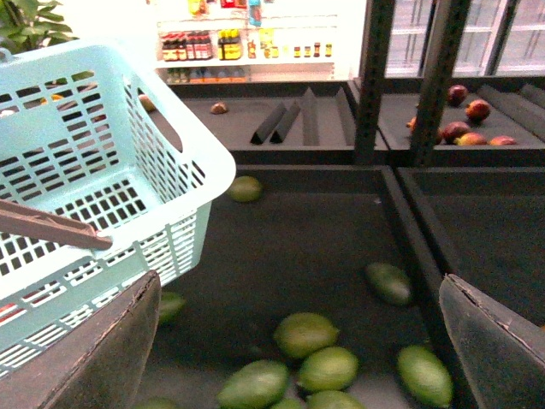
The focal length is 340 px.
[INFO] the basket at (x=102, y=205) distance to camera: 48.0 cm
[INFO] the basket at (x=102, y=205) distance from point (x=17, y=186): 10.1 cm
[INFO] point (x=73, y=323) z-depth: 32.4 cm
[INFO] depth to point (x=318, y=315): 53.2 cm
